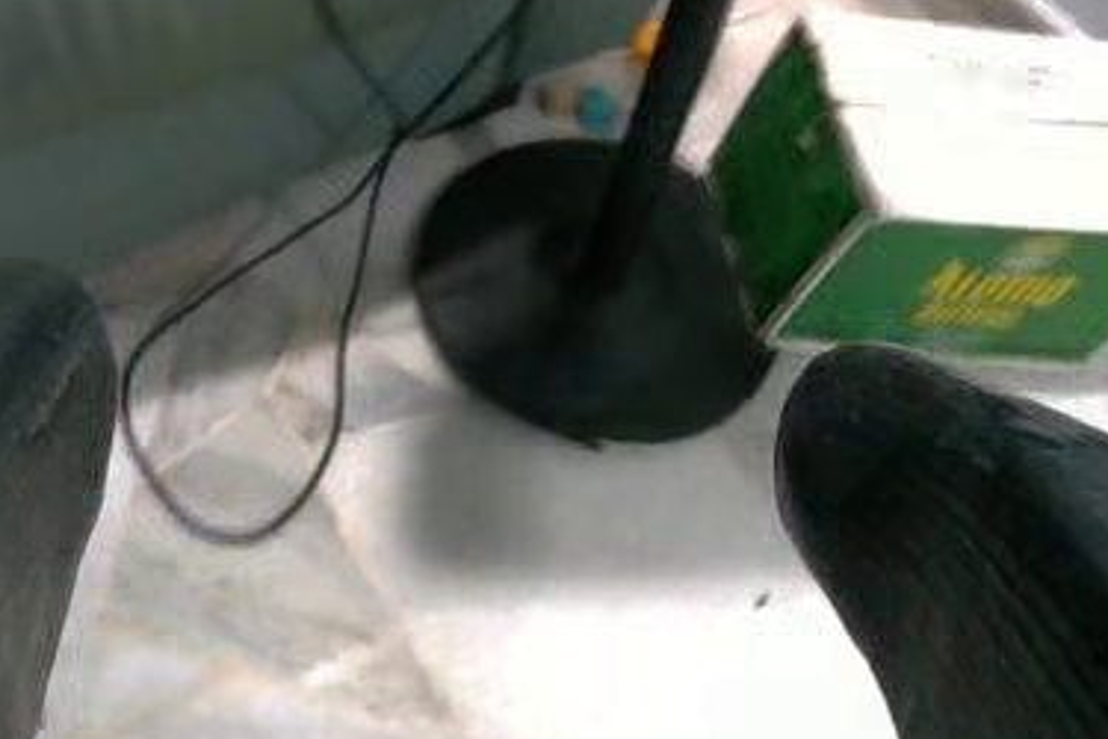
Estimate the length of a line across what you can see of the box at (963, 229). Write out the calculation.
Actual span ~ 24.3 cm
Endpoints: (957, 354), (975, 29)
Span in pixels = sqrt((975 - 957)**2 + (354 - 29)**2) = 325 px
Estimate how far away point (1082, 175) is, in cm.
82.9
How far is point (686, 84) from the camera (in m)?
0.755
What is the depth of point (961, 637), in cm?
7.7
